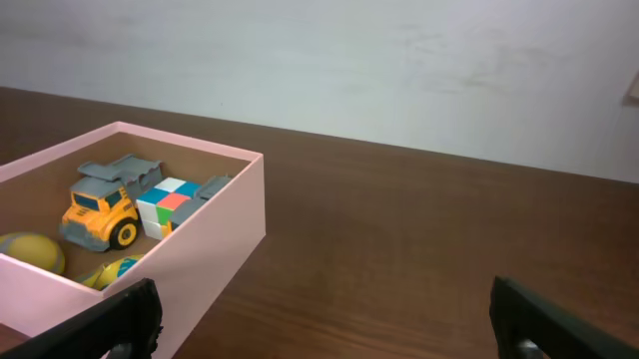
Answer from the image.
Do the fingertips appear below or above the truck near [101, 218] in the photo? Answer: In the photo, the fingertips are below the truck near [101, 218].
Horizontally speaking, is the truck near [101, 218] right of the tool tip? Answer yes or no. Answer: no
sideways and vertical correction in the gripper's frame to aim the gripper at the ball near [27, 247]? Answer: Aligning the claw with the ball near [27, 247] in gripper coordinates takes 9.3 inches left and 3.5 inches down.
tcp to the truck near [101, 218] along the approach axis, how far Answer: The truck near [101, 218] is 7.6 inches ahead.
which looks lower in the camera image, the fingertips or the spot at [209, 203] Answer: In the camera image, the fingertips appear lower than the spot at [209, 203].
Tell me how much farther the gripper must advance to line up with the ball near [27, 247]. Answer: That'd be 5.5 inches.
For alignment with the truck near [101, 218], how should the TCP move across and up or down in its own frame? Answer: Move the gripper 8.3 inches left and 3.7 inches down.
